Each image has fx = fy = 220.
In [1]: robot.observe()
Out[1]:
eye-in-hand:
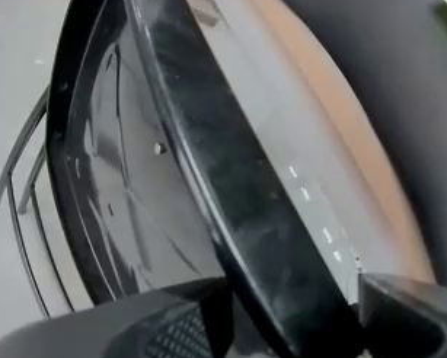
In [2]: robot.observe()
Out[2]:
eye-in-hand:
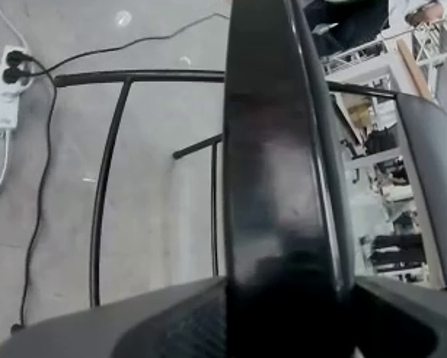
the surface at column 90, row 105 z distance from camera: 54.9 centimetres
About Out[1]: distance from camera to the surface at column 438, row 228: 10.3 centimetres
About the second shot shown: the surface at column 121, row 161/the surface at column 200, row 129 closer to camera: the surface at column 121, row 161
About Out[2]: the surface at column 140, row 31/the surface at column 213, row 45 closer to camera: the surface at column 140, row 31
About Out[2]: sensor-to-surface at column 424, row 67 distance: 166.9 centimetres
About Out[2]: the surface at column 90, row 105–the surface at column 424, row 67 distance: 307.0 centimetres
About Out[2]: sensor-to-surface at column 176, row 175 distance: 70.3 centimetres
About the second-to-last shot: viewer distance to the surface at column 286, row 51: 16.2 centimetres
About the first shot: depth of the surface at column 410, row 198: 11.7 centimetres
